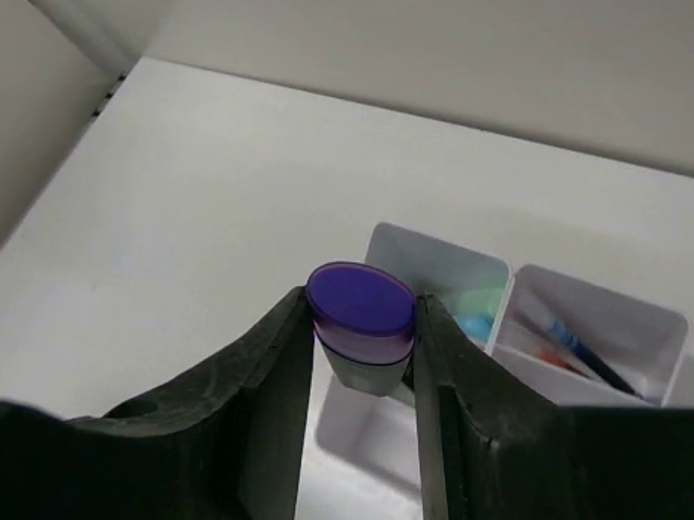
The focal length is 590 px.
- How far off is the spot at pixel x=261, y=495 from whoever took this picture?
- Approximately 3.3 in.
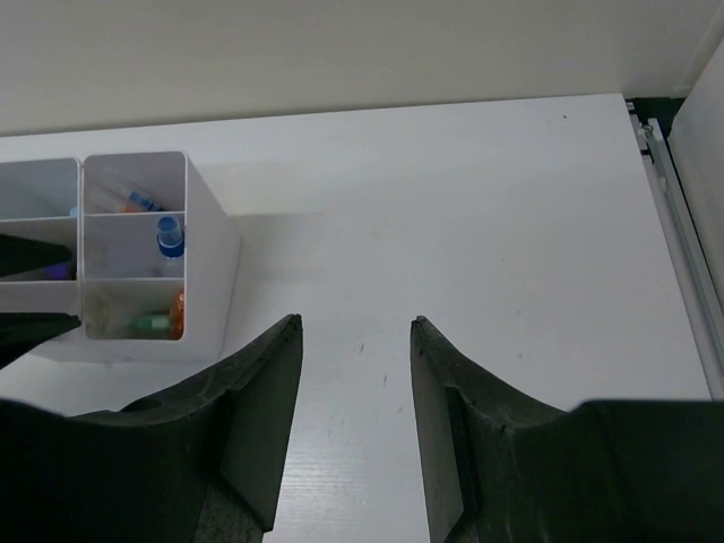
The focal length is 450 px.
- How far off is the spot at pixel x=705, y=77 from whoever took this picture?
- Approximately 17.9 in.
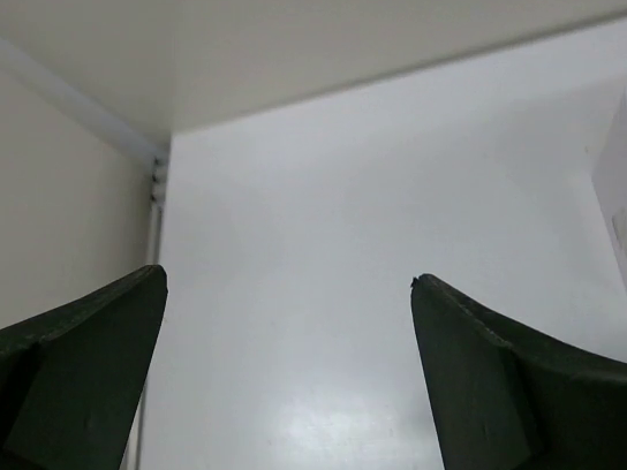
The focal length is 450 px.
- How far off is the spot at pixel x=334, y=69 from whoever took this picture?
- Approximately 21.0 in.
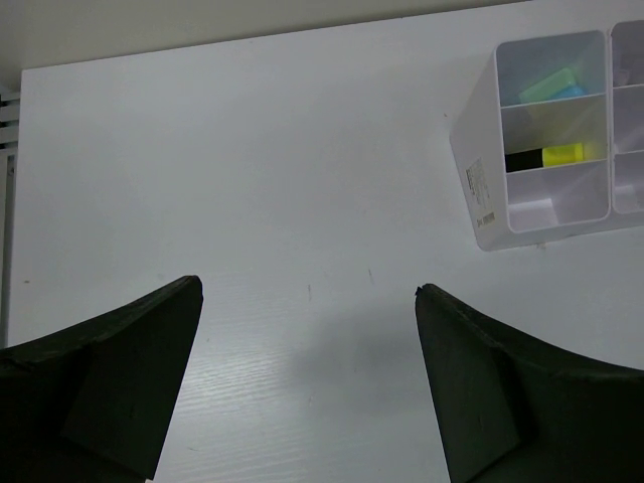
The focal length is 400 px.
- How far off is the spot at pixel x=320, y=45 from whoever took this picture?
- Approximately 18.9 in.
